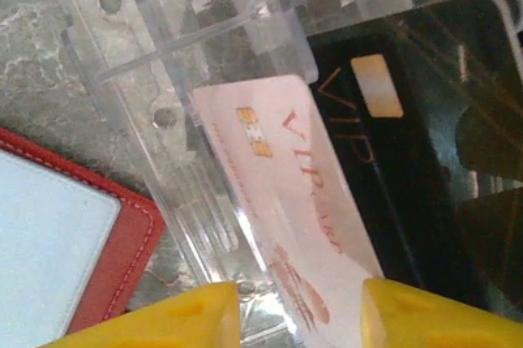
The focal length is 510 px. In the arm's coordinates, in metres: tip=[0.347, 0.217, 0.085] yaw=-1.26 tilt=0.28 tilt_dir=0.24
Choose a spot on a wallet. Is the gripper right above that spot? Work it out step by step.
Wallet: pixel (9, 248)
Going straight down, the gripper lands at: (297, 255)
Gap right in the picture ≈ -0.088 m
Gap up in the picture ≈ -0.018 m
Picture right, in the arm's axes = (cos(yaw), sin(yaw)) = (cos(-1.26), sin(-1.26)) = (0.306, -0.952)
Picture up, in the arm's axes = (-sin(yaw), cos(yaw)) = (0.952, 0.306)
Move = gap right * picture right + gap up * picture up = -0.088 * (0.306, -0.952) + (-0.018) * (0.952, 0.306) = (-0.044, 0.078) m
Target = tip + move = (0.347, 0.217) + (-0.044, 0.078) = (0.303, 0.295) m
Length of the move = sqrt((-0.044)^2 + 0.078^2) = 0.090 m
Lined up (within 0.02 m)? 0.090 >= 0.02, so no
